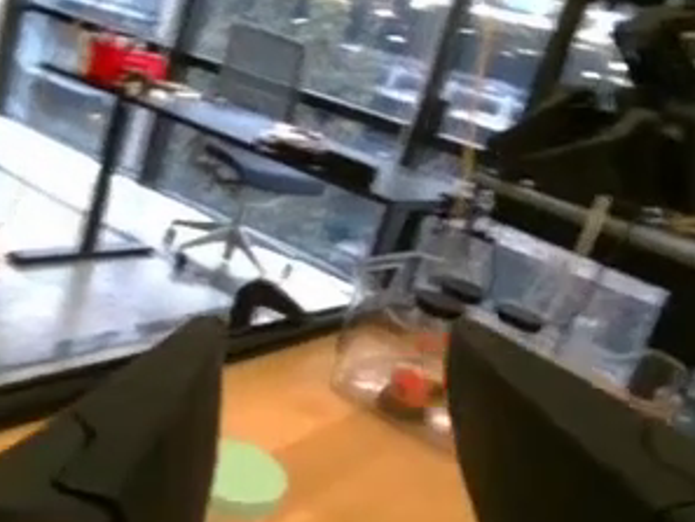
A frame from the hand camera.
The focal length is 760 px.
<question>What's the camera depth reading for the point at (483, 36), in cm?</question>
<answer>Roughly 357cm.</answer>
<question>what is distance of the point at (654, 513) to the camera
Give it in cm.</question>
<answer>Roughly 6cm.</answer>
<question>distance camera the point at (661, 429)
Give it in cm.</question>
<answer>Roughly 8cm.</answer>
<question>Which of the point at (115, 300) or the point at (459, 45) is the shorter distance from the camera?</question>
<answer>The point at (115, 300).</answer>
<question>400cm — is the point at (153, 282) closer than that to the camera? True or false?</question>
<answer>True.</answer>
<question>Straight-line distance, the point at (153, 282) to the point at (490, 50), in cm?</question>
<answer>Roughly 187cm.</answer>
